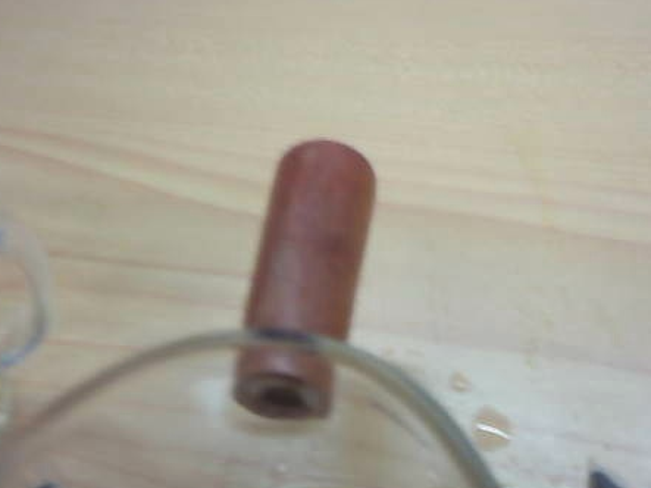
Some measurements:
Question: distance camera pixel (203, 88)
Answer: Around 22.2 centimetres.

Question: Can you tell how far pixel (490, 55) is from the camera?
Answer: Around 20.6 centimetres.

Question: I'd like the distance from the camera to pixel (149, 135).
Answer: Around 20.9 centimetres.

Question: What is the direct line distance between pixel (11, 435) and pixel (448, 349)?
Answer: Around 9.1 centimetres.

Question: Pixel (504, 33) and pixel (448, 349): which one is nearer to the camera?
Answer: Pixel (448, 349).

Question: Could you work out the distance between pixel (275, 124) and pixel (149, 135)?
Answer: Around 3.9 centimetres.

